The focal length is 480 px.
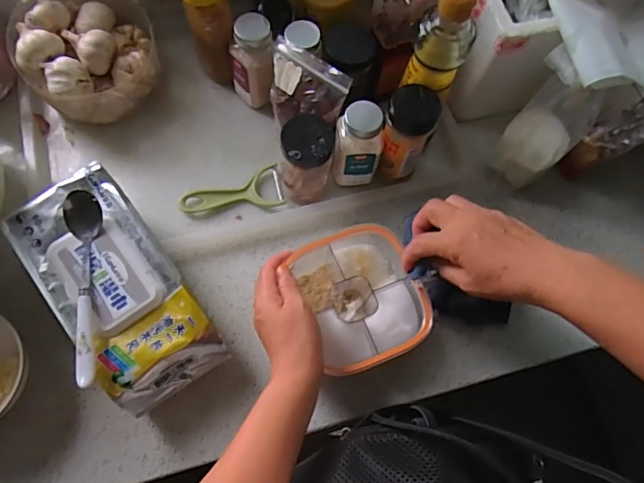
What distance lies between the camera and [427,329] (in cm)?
47.4

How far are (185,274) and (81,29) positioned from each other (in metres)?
0.33

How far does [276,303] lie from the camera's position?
439 millimetres

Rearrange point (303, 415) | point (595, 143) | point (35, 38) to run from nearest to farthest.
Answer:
1. point (303, 415)
2. point (35, 38)
3. point (595, 143)

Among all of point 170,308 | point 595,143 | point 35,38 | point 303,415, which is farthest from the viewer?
point 595,143

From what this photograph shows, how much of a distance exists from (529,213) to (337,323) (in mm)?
305

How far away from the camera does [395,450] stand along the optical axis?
0.37 m

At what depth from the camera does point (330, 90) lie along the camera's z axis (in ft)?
1.71

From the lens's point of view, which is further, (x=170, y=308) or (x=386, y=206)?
(x=386, y=206)

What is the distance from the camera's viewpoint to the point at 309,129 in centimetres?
51.3

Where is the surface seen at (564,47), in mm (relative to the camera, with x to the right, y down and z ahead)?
(244, -195, 487)

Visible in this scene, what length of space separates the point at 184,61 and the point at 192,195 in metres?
0.21

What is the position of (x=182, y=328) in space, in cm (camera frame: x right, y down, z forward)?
(-13.7, 8.5, 46.5)

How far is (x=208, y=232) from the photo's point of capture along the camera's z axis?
0.58 m

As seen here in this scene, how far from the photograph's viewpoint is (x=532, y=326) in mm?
563

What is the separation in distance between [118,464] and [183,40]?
1.766ft

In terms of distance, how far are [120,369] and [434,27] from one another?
44.4 cm

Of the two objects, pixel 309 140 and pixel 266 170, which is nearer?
pixel 309 140

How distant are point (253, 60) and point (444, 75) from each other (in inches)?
8.80

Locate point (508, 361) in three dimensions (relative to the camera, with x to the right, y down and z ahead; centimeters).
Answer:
(21.5, 13.8, 55.7)

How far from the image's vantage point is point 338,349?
487 mm

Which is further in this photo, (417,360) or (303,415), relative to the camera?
(417,360)

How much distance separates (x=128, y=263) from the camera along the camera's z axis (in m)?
0.47
